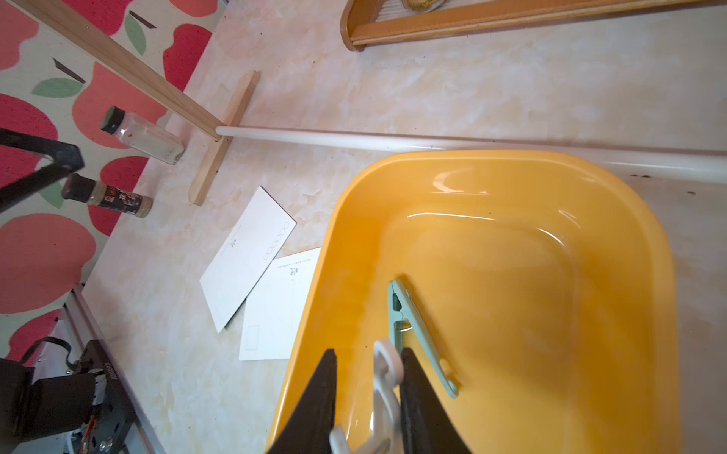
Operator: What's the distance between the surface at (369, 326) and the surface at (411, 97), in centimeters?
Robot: 21 cm
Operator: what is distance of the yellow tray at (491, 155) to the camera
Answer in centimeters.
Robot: 14 cm
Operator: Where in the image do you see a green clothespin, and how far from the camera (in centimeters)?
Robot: (417, 325), 18 cm
